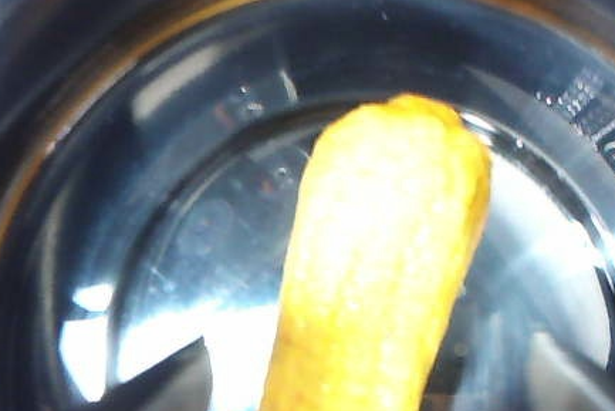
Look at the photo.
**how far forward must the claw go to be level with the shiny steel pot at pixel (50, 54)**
0.016 m

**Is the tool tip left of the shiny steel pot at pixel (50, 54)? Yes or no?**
no

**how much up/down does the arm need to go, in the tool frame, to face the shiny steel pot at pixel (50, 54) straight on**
up by 0.057 m

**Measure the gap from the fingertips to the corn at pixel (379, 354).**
0.016 m

